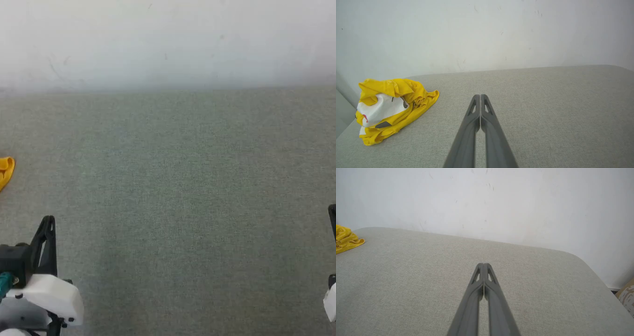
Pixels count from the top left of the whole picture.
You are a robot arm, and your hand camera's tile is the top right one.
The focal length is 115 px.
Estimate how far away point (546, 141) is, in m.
0.22
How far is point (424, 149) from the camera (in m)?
0.22
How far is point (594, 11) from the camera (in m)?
0.49
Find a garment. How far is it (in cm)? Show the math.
Pixel: (391, 108)
Endpoints: (397, 79), (397, 132)
Span in the image = 132 - 79 = 53 px
Actual span ≈ 11.9 cm
Distance = focal length × actual span / span in the image = 115 × 11.9 / 53 = 25.8 cm
